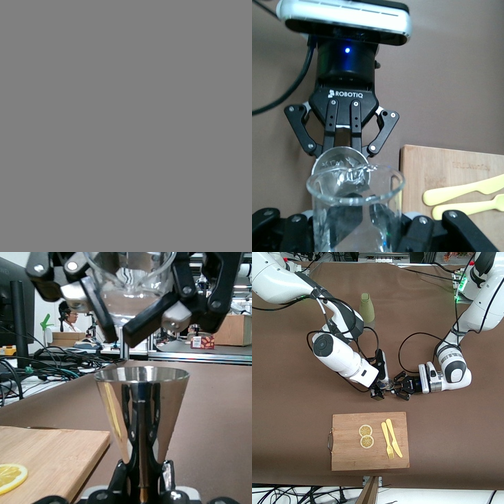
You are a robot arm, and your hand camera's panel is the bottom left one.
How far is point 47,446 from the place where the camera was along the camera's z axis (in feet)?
1.219

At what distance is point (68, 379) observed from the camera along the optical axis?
967mm

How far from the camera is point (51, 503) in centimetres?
11.5

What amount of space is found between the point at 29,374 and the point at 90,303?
0.778 metres

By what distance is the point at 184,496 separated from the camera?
0.116 m

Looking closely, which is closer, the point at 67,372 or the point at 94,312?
the point at 94,312

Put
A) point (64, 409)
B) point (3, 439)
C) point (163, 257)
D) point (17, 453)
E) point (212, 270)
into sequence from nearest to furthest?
1. point (163, 257)
2. point (212, 270)
3. point (17, 453)
4. point (3, 439)
5. point (64, 409)

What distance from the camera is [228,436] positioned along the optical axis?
0.433 metres

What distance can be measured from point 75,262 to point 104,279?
1.09 inches

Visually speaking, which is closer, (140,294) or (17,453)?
(140,294)

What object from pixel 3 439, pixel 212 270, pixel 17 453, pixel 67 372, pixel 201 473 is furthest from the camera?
pixel 67 372

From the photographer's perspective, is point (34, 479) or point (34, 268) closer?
point (34, 268)

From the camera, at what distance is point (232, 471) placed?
1.064 ft

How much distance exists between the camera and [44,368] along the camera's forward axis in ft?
3.431

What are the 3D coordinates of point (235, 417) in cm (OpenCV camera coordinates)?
(22.5, 8.2, 52.7)

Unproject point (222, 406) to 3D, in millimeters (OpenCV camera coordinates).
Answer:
(227, 68, 607)

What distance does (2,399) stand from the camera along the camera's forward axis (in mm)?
668

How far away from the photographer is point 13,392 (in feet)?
2.392

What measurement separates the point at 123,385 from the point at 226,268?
148mm

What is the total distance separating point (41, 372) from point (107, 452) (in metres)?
0.640

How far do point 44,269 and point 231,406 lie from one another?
52.9 centimetres

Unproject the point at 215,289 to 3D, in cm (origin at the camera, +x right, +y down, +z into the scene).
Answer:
(6.7, -6.7, 19.3)

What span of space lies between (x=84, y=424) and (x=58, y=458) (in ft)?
0.529
